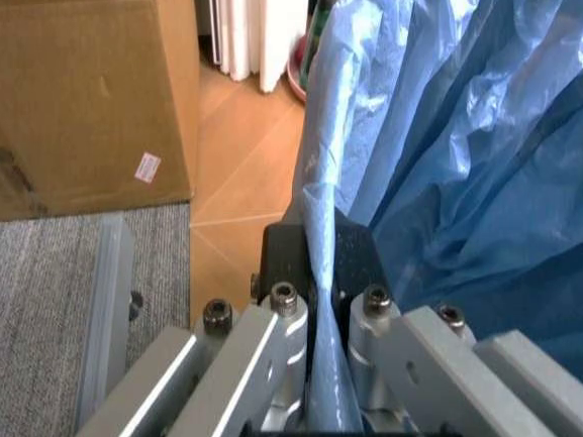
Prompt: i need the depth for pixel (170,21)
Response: Around 457 millimeters.

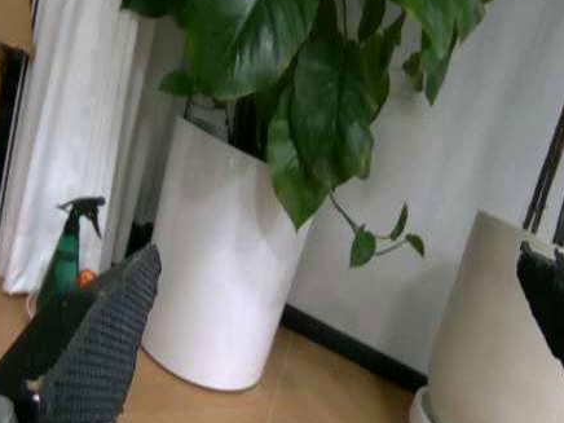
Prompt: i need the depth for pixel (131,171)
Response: Around 1205 millimeters.

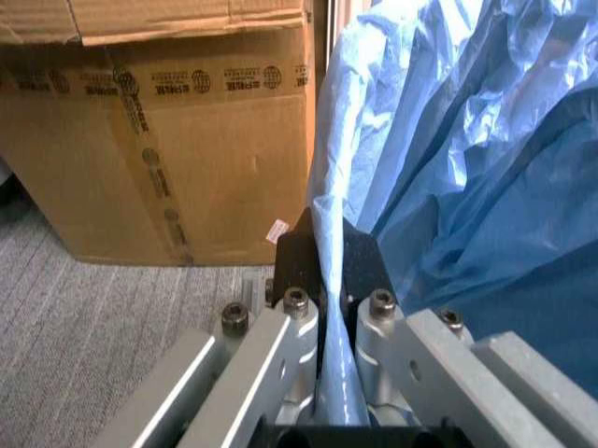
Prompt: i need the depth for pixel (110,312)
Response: Around 586 millimeters.

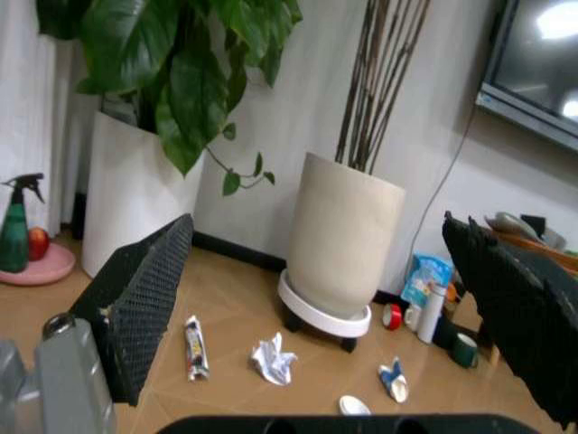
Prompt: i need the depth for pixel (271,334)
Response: Around 1046 millimeters.

